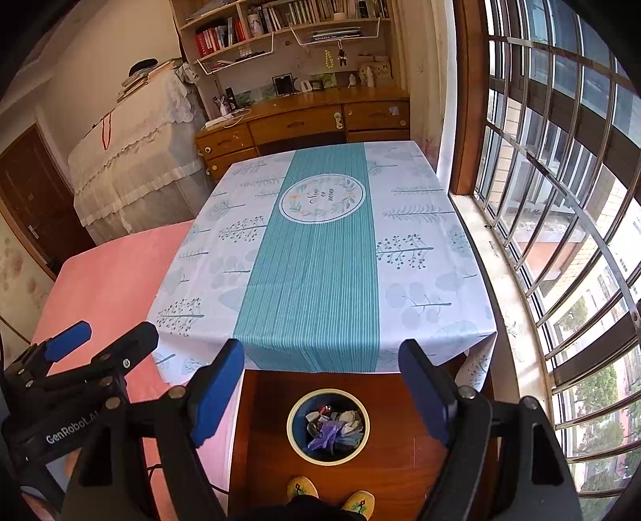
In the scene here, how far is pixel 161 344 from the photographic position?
42.9 centimetres

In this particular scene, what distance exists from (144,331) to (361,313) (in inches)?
11.69

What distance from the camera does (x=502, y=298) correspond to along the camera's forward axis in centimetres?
66.4

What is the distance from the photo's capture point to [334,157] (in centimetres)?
67.7

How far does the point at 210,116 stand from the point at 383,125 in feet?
3.48

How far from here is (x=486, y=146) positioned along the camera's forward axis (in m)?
0.77

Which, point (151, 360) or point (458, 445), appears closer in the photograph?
point (458, 445)

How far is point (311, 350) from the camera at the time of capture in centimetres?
35.8

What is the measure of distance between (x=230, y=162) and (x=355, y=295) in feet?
4.09

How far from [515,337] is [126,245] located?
1.60 m

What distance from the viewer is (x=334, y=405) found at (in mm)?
773

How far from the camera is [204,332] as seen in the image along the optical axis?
38.5cm

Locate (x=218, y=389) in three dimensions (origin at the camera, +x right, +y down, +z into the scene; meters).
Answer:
(-0.043, 0.048, 0.088)

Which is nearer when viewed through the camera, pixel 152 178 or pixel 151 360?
pixel 151 360

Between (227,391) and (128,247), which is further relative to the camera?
(128,247)

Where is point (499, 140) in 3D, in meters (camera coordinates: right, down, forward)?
(0.684, -0.517, 0.647)

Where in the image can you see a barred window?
[561, 200]

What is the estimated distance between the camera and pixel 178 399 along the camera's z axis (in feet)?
0.24
